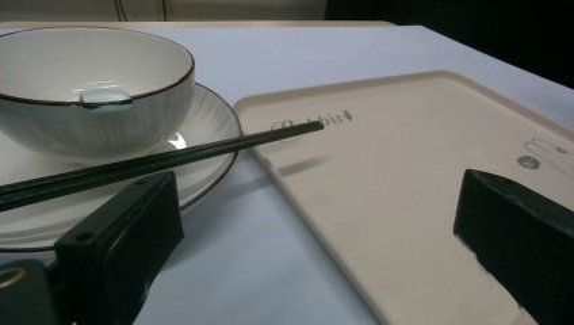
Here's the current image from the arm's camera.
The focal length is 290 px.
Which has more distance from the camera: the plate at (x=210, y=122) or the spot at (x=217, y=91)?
the spot at (x=217, y=91)

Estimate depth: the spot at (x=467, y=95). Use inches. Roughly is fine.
16 in

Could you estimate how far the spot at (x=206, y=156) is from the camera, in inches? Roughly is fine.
7 in

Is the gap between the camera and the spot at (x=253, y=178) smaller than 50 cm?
yes

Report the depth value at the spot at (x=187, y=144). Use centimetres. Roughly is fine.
23 cm

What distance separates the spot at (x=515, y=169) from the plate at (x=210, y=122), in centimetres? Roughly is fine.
29 cm

